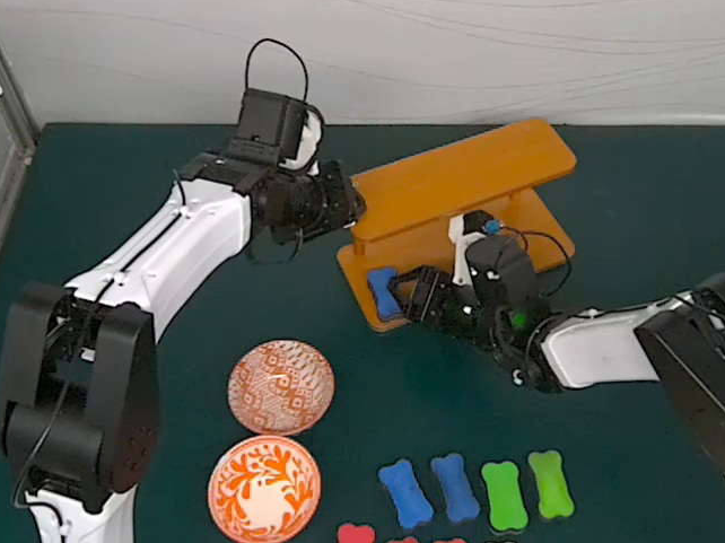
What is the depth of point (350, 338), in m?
1.03
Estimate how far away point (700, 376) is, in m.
0.57
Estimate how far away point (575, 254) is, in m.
1.09
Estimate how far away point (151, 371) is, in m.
0.54
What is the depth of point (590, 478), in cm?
88.4
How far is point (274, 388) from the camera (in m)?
0.96
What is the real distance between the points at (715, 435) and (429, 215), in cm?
45.3
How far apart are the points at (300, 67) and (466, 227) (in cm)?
27.3
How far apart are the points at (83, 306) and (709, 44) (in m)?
0.95
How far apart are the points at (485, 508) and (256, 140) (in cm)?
44.7
